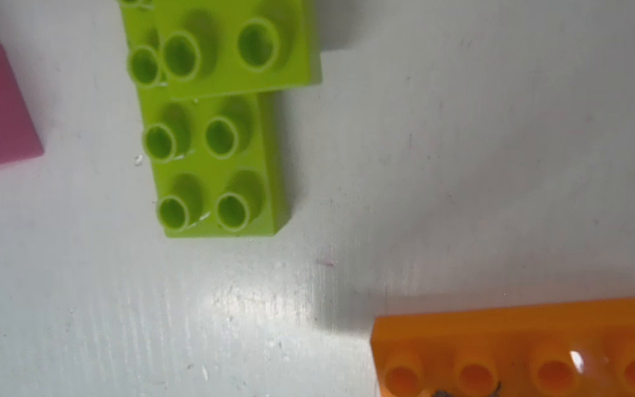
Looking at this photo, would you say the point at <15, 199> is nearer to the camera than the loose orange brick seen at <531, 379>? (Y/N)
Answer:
N
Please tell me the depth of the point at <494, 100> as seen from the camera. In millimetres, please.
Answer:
91 mm
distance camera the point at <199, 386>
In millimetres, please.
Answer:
132 mm
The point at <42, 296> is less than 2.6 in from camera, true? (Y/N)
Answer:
N
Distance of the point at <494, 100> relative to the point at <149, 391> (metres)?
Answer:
0.13 m
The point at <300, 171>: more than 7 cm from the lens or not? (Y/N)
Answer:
Y
